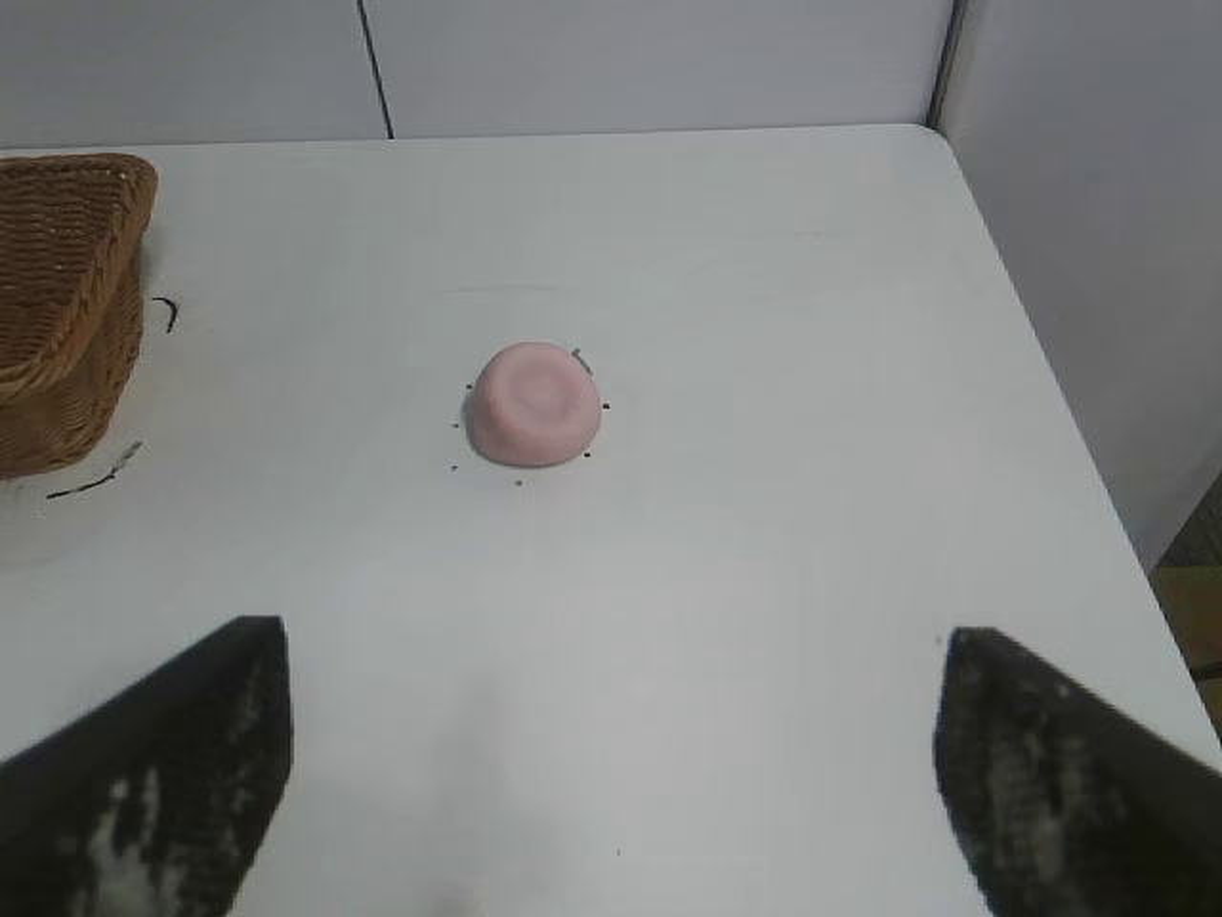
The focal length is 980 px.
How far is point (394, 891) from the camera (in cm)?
33.6
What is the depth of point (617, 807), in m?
0.36
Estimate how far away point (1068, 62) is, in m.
0.63
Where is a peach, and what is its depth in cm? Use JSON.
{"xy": [535, 404], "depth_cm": 47.1}
